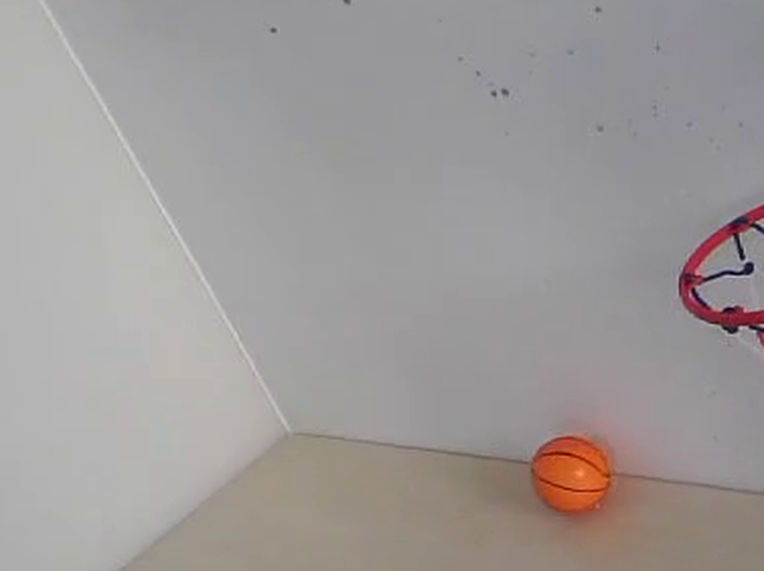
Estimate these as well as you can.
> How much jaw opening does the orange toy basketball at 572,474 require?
5.8 centimetres
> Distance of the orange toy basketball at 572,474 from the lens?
Looks like 73.9 centimetres.
